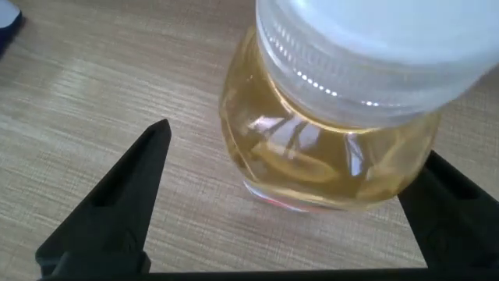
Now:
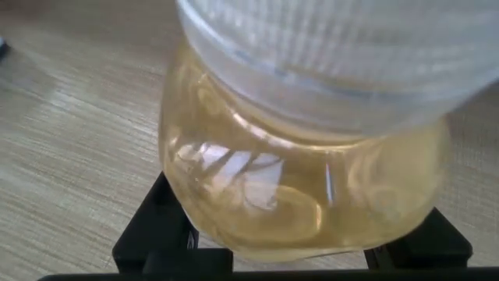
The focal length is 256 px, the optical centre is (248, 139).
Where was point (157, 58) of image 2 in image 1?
[167, 20]
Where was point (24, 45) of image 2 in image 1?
[39, 16]
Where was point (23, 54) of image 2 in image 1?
[38, 24]
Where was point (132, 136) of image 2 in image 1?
[151, 96]
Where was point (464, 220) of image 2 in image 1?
[466, 157]
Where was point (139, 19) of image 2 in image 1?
out of view
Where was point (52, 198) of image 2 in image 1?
[84, 154]
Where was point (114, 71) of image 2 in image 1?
[127, 35]
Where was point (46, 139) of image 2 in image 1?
[72, 102]
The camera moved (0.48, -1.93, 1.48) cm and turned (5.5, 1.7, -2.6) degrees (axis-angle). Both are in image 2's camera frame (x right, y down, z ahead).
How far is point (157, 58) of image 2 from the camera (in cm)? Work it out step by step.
Same point in image 1: (167, 20)
Lens distortion: small
Corrected for the turn = (167, 20) rotated by (-5.5, -1.7, 2.6) degrees = (167, 44)
Disparity in y = 44 − 58 = -14 px
Pixels from centre = 44 − 139 = -95 px
Depth = (focal length × move down − pixels from centre × move ahead) ÷ disparity = (256 × (-1.93) − (-95) × 1.48) ÷ (-14) = (-494.08 − (-140.6)) ÷ (-14) = -353.48 ÷ (-14) = 25.2 cm
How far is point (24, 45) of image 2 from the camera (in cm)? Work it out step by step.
Same point in image 1: (39, 16)
Lens distortion: small
Corrected for the turn = (39, 16) rotated by (-5.5, -1.7, 2.6) degrees = (40, 33)
Disparity in x = 40 − 24 = 16 px
Pixels from centre = 40 − 248 = -208 px
Depth = (focal length × move right − pixels from centre × move ahead) ÷ disparity = (256 × 0.48 − (-208) × 1.48) ÷ 16 = (122.88 − (-307.84)) ÷ 16 = 430.72 ÷ 16 = 26.9 cm
